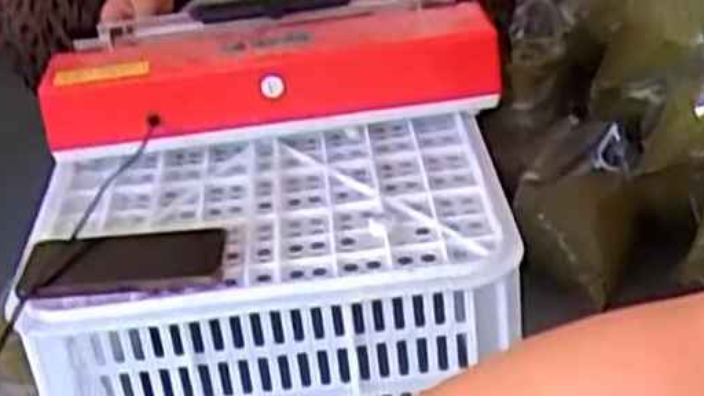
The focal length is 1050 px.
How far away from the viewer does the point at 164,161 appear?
40.60 inches

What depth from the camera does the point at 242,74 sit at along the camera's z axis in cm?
99.6

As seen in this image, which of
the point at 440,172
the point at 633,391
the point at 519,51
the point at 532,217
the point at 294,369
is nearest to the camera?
the point at 633,391

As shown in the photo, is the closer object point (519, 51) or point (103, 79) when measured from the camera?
point (103, 79)

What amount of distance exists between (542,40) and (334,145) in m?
0.554

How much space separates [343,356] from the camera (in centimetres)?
84.1

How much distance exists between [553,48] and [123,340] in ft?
2.990

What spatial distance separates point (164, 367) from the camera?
83.5 centimetres

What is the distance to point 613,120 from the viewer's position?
130.6 cm

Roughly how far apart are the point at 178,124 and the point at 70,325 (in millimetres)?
273

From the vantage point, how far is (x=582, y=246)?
1.302m

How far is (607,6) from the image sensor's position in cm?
130.9

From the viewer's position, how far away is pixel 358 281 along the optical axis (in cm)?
81.3

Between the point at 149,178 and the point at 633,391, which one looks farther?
the point at 149,178

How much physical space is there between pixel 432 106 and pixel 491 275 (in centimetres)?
27.1

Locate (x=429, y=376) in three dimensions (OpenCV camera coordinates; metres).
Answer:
(0.063, 0.145, 0.856)

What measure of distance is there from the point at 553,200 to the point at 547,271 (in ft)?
0.292

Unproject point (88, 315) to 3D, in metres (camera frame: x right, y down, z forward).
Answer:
(-0.205, 0.092, 0.813)

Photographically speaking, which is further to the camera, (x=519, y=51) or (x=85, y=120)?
(x=519, y=51)

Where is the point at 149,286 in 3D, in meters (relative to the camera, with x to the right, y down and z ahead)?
(-0.158, 0.069, 0.814)

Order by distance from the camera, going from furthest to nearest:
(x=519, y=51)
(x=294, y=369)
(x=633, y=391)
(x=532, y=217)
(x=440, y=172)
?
(x=519, y=51) > (x=532, y=217) > (x=440, y=172) > (x=294, y=369) > (x=633, y=391)

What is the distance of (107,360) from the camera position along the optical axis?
0.823 metres

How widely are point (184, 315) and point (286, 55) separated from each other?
311 mm
